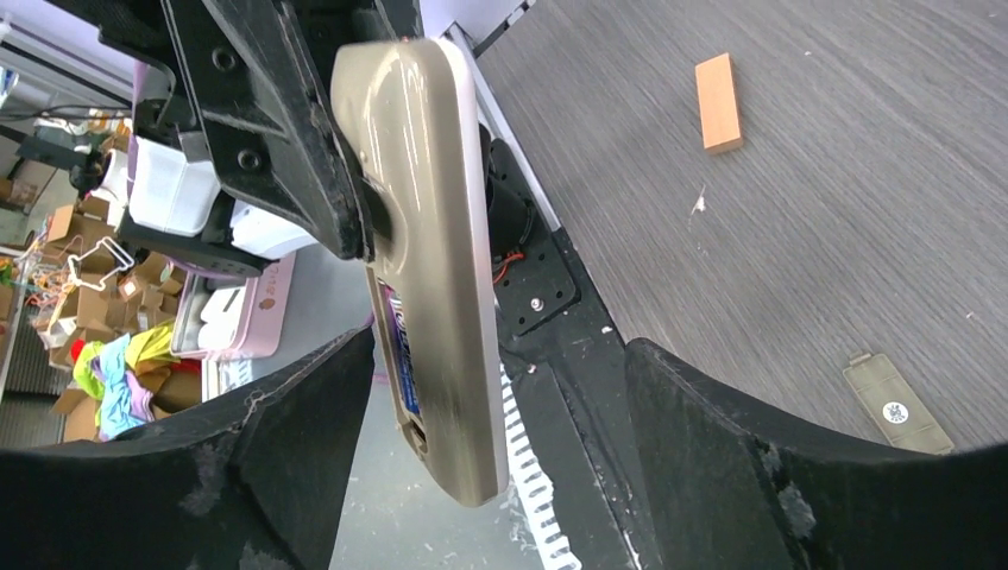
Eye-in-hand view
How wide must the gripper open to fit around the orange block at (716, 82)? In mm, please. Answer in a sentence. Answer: It's about 26 millimetres across.
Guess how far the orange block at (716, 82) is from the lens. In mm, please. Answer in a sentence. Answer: The camera is 382 millimetres from the orange block at (716, 82).
